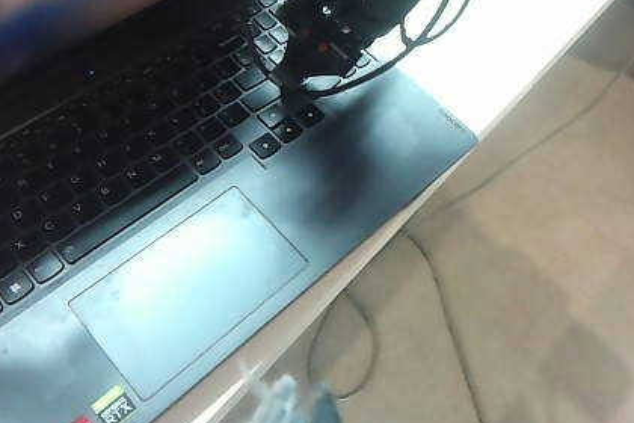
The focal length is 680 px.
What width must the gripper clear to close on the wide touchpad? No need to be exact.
7 centimeters.
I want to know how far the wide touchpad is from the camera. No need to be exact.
41 centimeters.
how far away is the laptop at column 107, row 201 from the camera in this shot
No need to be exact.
44 centimeters.
